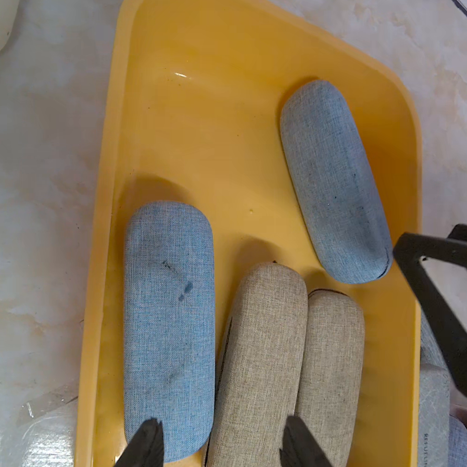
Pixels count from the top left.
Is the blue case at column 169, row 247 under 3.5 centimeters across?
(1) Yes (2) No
(2)
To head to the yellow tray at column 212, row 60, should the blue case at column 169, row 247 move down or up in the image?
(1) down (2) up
(2)
